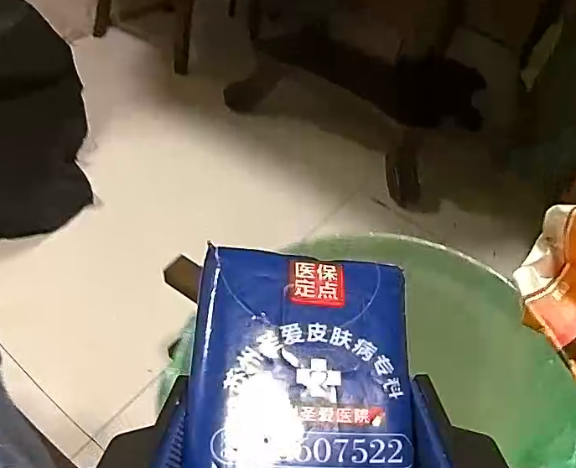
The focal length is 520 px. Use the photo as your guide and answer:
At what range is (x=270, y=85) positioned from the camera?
1.310 metres

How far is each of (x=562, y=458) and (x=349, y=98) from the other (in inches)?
39.17

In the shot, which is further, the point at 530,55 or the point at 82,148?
the point at 530,55

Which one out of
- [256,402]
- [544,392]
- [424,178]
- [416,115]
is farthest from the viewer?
[424,178]

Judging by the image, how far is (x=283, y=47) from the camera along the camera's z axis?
4.090 feet

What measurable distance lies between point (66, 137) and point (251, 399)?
116.6cm

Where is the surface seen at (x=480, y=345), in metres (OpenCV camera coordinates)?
(0.136, 0.078, 0.340)

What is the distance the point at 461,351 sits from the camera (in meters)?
0.351

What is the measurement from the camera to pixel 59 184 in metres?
1.004

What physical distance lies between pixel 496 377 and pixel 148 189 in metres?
0.901

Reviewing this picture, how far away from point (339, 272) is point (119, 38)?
5.702 ft

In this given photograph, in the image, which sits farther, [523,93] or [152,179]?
[523,93]

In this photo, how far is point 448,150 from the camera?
1366 millimetres

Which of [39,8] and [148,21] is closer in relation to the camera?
[39,8]

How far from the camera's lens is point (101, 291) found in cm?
87.6

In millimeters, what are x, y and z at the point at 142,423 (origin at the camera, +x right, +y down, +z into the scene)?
(-221, 282, 715)

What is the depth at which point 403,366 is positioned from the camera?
4.39 inches

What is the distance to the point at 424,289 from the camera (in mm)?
352

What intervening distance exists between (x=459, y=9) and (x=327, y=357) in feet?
4.168

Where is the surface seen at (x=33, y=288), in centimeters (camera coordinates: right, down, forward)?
(-46.1, 9.4, 85.2)

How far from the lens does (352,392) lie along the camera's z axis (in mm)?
105

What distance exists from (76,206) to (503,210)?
3.276ft

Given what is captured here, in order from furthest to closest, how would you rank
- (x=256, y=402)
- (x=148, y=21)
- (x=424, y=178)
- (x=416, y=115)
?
(x=148, y=21)
(x=424, y=178)
(x=416, y=115)
(x=256, y=402)
